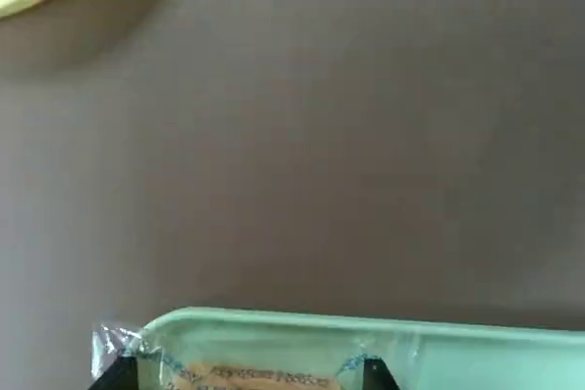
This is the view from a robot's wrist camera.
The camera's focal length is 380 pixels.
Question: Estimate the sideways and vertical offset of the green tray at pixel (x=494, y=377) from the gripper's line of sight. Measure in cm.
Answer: 10.2 centimeters right, then 0.8 centimeters down

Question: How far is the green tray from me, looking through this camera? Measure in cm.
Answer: 16.0 centimeters

